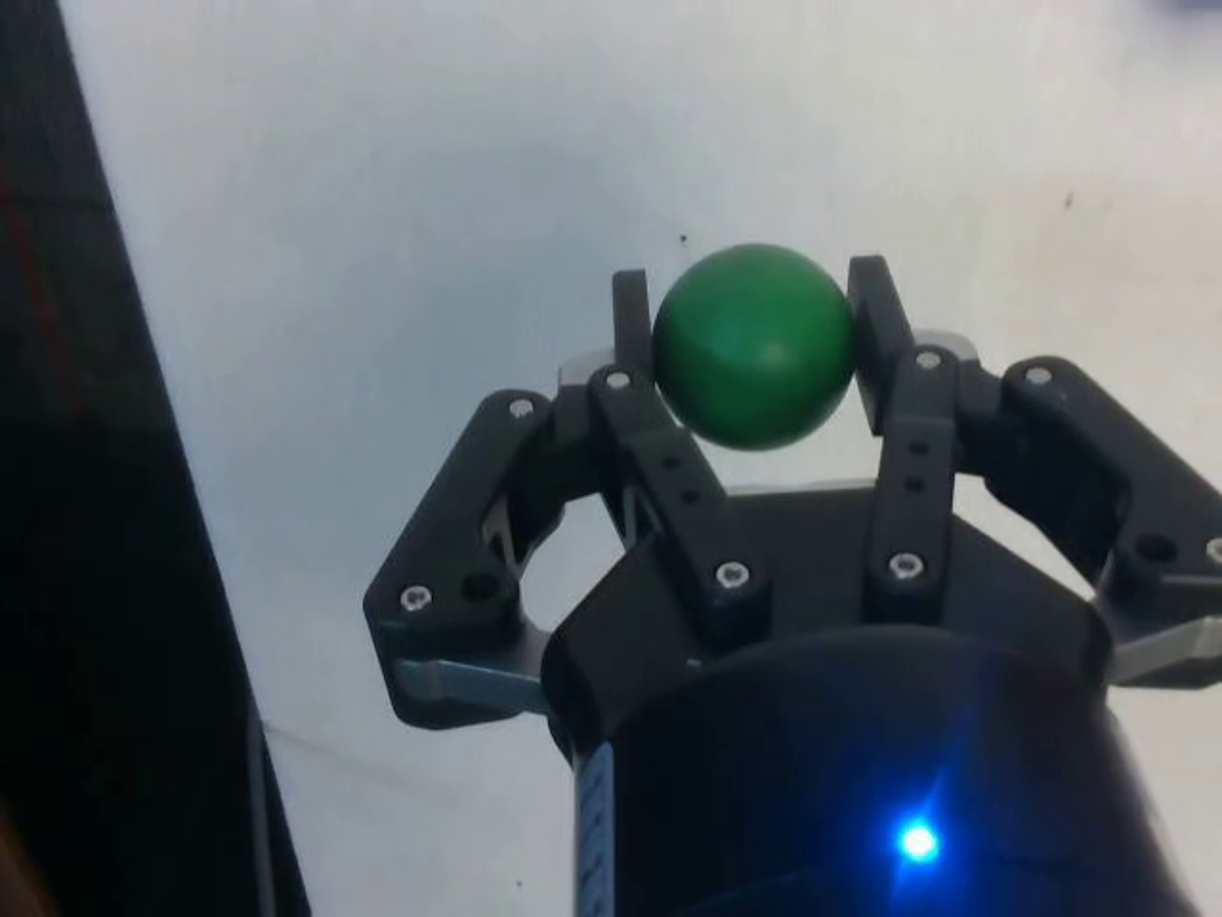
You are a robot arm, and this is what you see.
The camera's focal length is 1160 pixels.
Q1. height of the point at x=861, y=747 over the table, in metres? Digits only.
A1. 0.26

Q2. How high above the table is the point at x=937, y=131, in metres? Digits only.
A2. 0.00

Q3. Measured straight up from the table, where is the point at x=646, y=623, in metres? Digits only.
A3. 0.23

